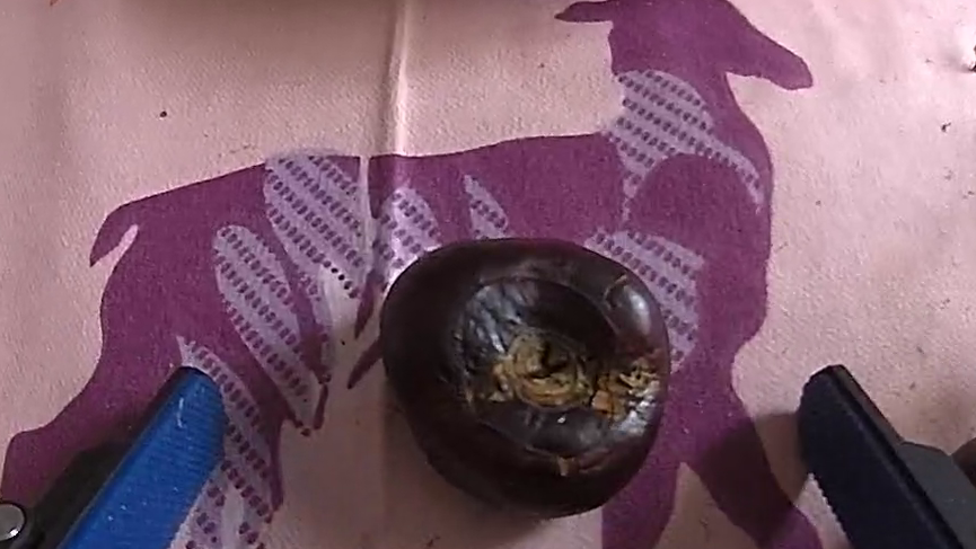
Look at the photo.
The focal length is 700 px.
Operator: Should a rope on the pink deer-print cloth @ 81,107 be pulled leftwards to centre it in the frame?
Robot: no
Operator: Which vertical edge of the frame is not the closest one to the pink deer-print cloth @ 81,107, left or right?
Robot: right
